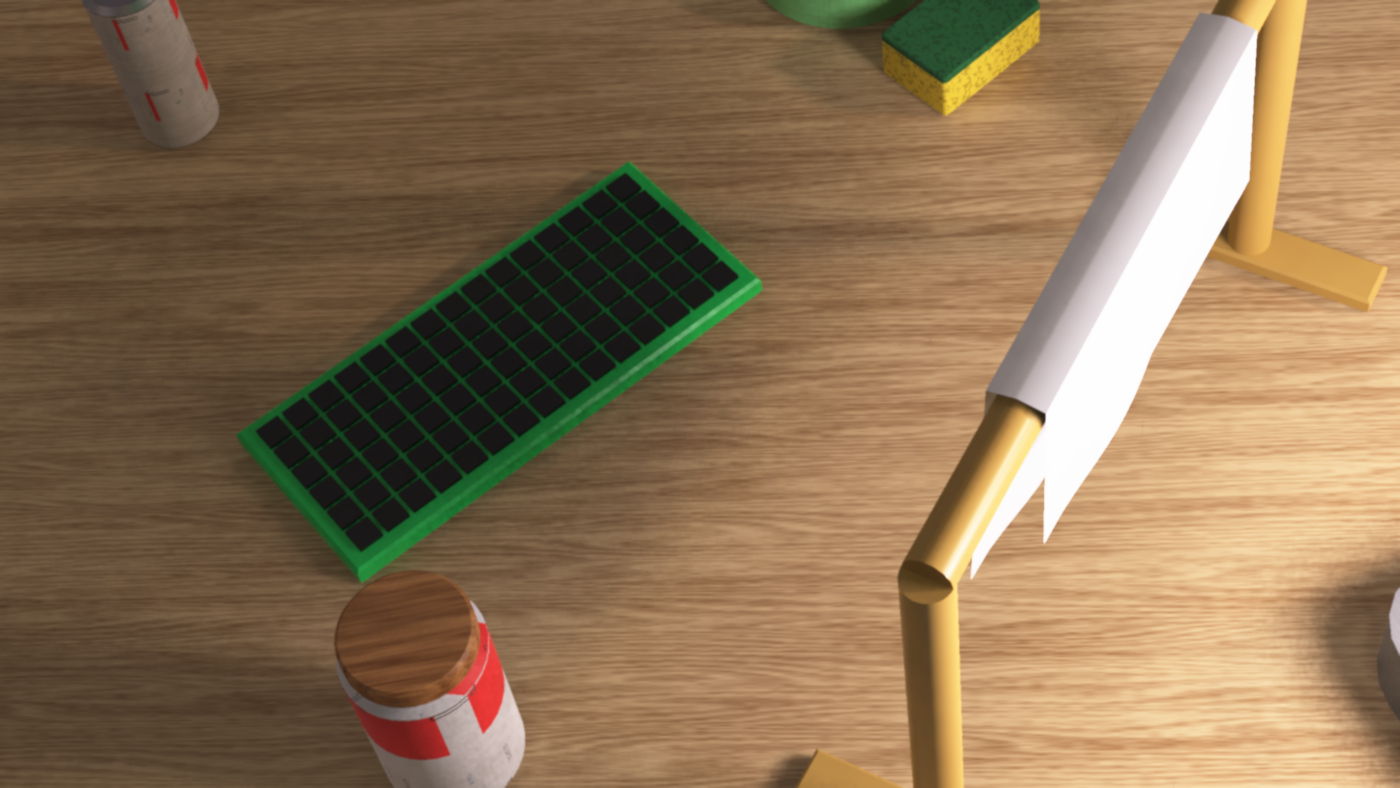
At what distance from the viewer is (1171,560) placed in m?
1.322

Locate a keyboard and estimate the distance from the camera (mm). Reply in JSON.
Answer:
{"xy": [496, 368], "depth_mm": 1423}

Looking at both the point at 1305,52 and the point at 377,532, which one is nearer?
the point at 377,532

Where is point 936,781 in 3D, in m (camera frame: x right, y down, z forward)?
(0.114, 0.187, 1.153)

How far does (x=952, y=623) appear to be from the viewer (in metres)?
1.031

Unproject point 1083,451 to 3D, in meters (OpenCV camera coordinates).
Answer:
(0.181, 0.027, 1.127)

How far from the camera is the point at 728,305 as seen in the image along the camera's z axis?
4.717 feet

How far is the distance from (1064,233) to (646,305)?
0.849 feet

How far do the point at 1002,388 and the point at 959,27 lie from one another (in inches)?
20.28

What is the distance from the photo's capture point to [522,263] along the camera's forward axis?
57.66 inches

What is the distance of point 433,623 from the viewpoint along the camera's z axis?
3.906 ft

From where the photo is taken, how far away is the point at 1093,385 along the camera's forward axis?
43.22 inches

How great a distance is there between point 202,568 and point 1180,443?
0.569 m

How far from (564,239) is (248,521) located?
0.259 meters

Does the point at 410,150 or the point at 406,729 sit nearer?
the point at 406,729

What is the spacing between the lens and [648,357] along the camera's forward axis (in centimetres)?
141.9

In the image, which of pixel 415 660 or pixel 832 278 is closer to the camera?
pixel 415 660

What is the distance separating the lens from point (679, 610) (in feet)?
4.386
